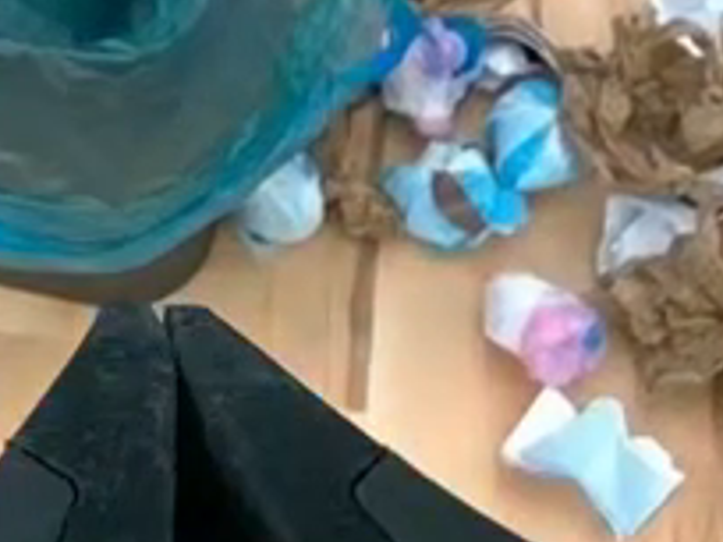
Point (104, 433) is it farther from camera than point (675, 497)? True or false?
false
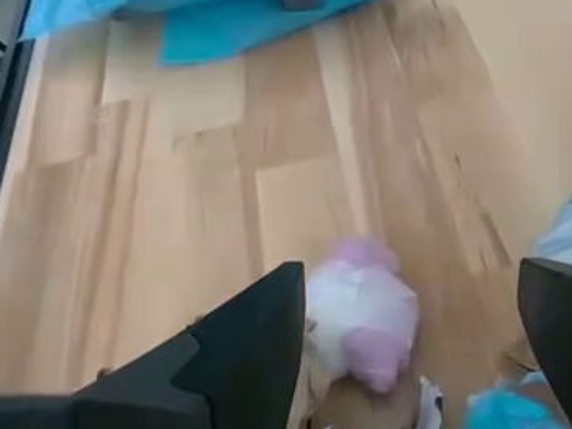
Point (149, 251) is it farther from camera than point (226, 36)? True or false?
false
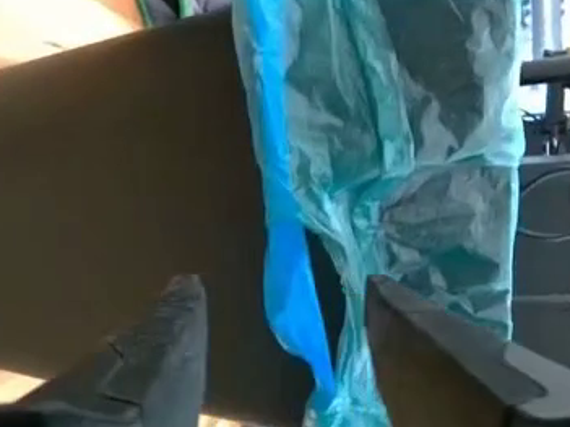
Point (146, 362) is it farther from camera than point (267, 181)? True or false?
false
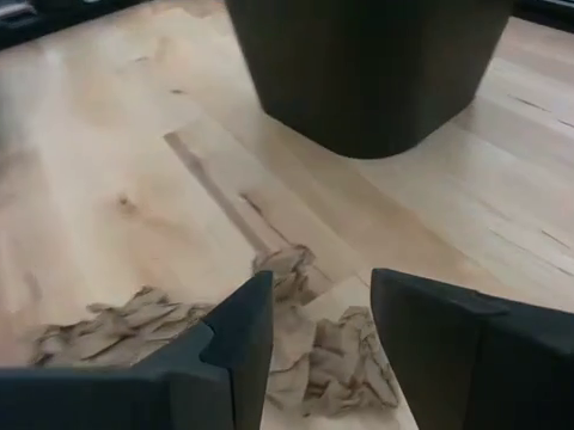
Point (43, 146) is it farther from camera than point (135, 206)? True or false?
true
